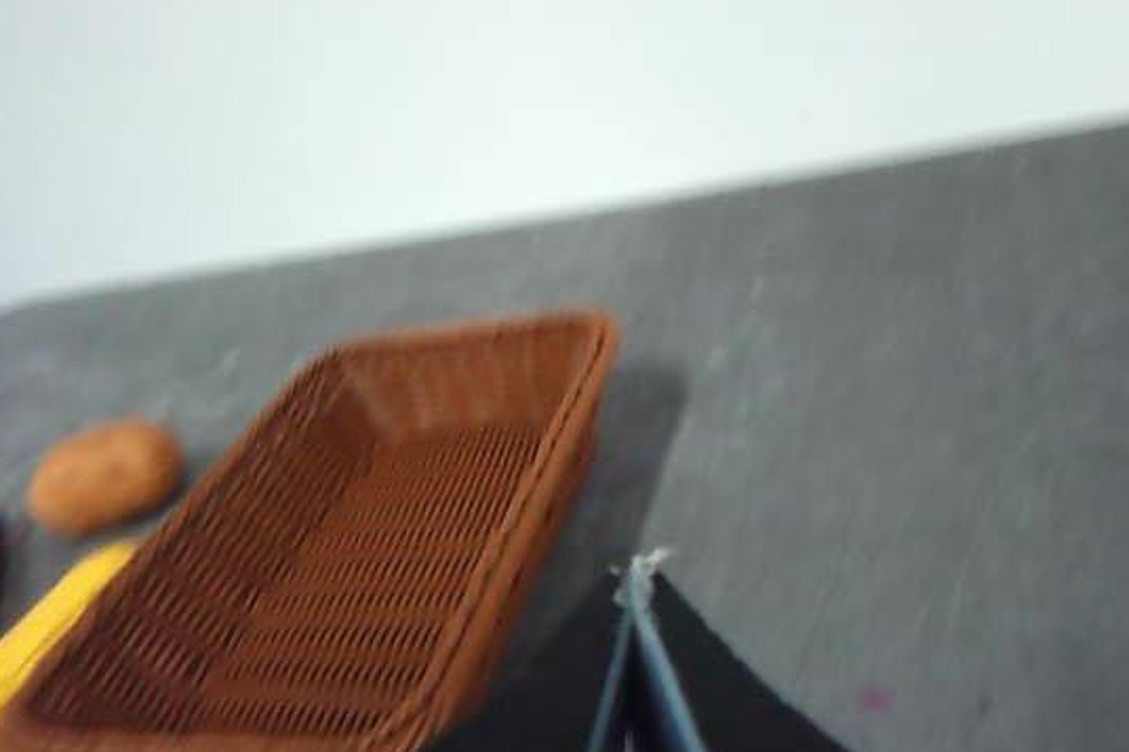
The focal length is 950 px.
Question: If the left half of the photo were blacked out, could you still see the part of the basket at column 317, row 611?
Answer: no

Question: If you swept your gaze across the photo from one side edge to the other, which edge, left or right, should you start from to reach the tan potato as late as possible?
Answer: right

